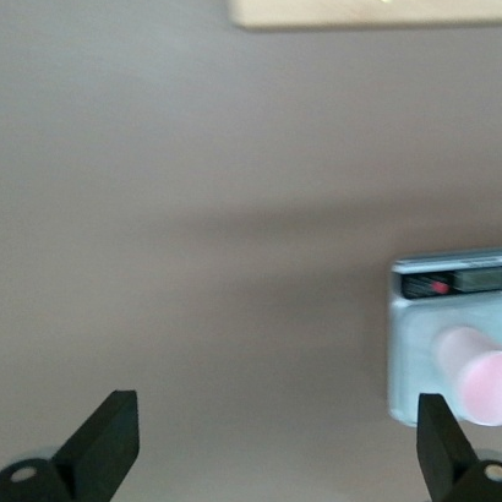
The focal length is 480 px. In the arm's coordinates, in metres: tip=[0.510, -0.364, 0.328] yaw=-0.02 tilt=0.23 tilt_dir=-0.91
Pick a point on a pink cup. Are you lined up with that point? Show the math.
Pink cup: pixel (492, 381)
Where the gripper would land: (251, 200)
Error right in the image ≈ 0.212 m
Error up in the image ≈ -0.158 m
Image right, in the arm's axes = (cos(yaw), sin(yaw)) = (cos(-0.02), sin(-0.02)) = (1.000, -0.020)
Image up, in the arm's axes = (-sin(yaw), cos(yaw)) = (0.020, 1.000)
Move = error right × image right + error up × image up = 0.212 × (1.000, -0.020) + (-0.158) × (0.020, 1.000) = (0.209, -0.162) m
Goal = tip + move = (0.510, -0.364) + (0.209, -0.162) = (0.719, -0.526) m
Length of the move = √(0.209² + (-0.162)²) = 0.264 m
Lined up (within 0.02 m)? 0.264 ≥ 0.02, so no
